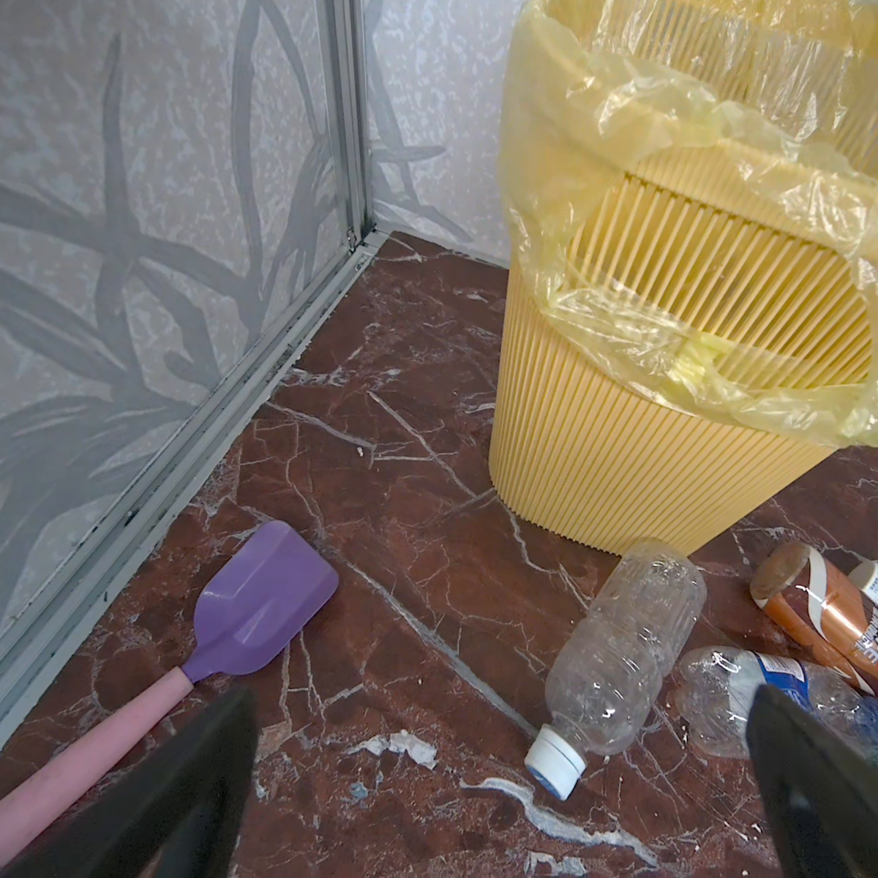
Distance the end effector must still advance to come level with the liner seen at (x=635, y=116)? Tell me briefly. Don't guess: give "can't see it" if it isn't shown.

The liner seen at (x=635, y=116): 12.2 centimeters.

